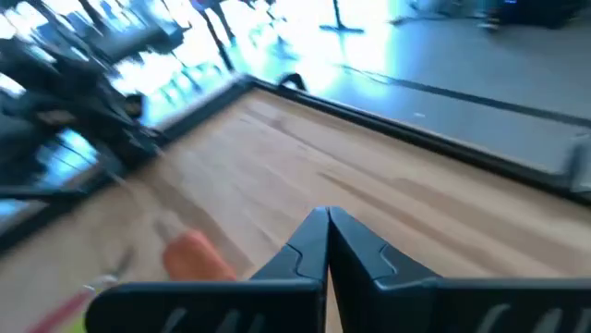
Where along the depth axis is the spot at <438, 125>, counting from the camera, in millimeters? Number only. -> 1827
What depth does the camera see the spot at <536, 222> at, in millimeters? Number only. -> 364
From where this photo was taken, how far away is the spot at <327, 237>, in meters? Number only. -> 0.081
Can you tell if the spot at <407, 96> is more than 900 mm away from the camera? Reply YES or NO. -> YES.
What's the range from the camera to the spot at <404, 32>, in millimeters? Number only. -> 2909
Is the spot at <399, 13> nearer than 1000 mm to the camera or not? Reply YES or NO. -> NO.
